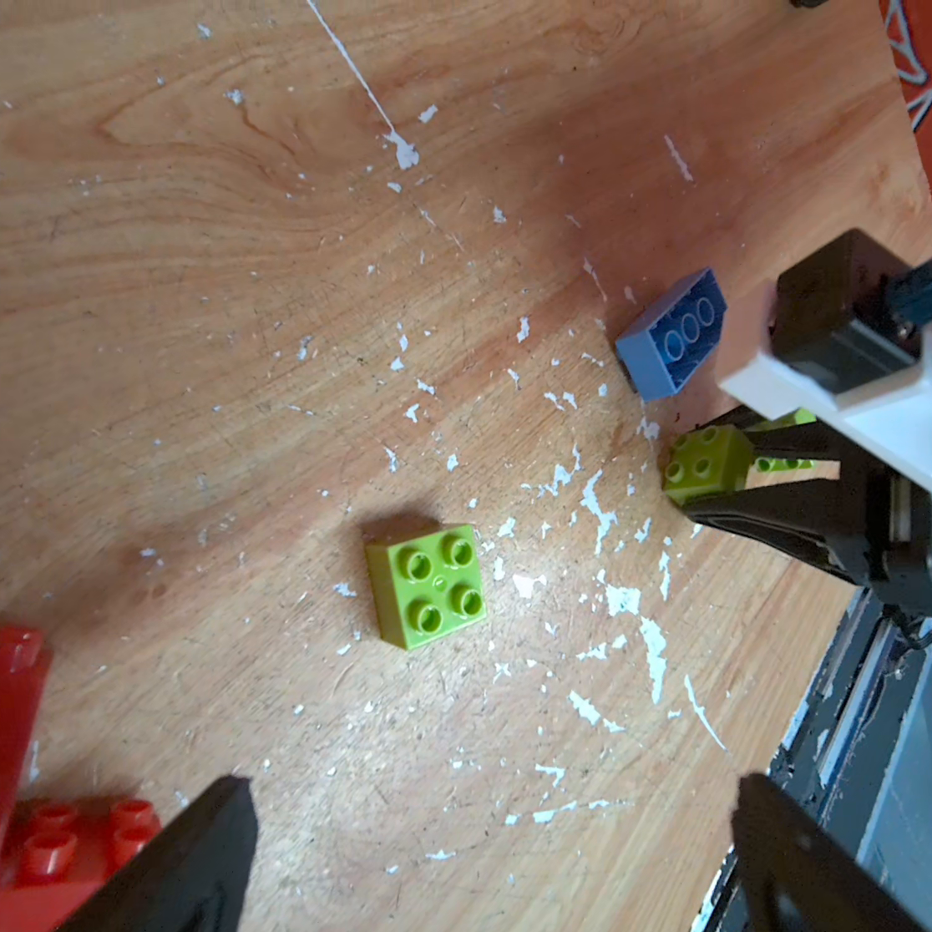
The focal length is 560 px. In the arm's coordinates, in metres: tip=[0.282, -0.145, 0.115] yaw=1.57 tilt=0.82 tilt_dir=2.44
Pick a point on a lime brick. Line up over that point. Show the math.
Lime brick: at (423, 572)
Spot straight below the gripper: (312, 690)
Gap right in the image ≈ 0.028 m
Gap up in the image ≈ 0.034 m
Image right, in the arm's axes = (cos(yaw), sin(yaw)) = (cos(1.57), sin(1.57)) = (0.001, 1.000)
Image up, in the arm's axes = (-sin(yaw), cos(yaw)) = (-1.000, 0.001)
Move = gap right × image right + gap up × image up = 0.028 × (0.001, 1.000) + 0.034 × (-1.000, 0.001) = (-0.034, 0.028) m
Goal = tip + move = (0.282, -0.145) + (-0.034, 0.028) = (0.248, -0.117) m
Length of the move = √((-0.034)² + 0.028²) = 0.044 m
Already lined up (within 0.02 m)? 0.044 ≥ 0.02, so no
